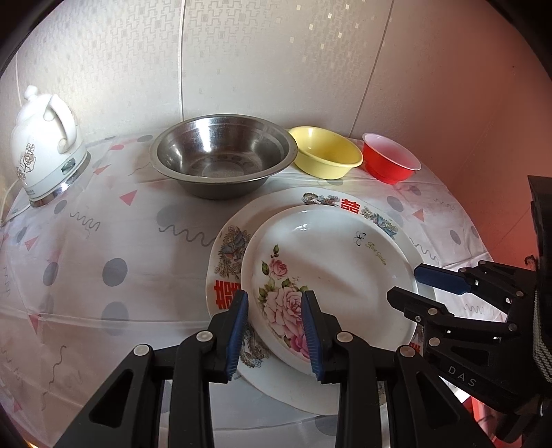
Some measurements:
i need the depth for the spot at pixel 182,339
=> Approximately 14.1cm.
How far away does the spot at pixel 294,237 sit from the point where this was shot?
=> Approximately 19.2cm.
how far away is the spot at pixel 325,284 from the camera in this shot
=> Approximately 17.6cm.
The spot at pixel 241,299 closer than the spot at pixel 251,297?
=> Yes.
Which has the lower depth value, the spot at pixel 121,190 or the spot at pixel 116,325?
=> The spot at pixel 116,325.
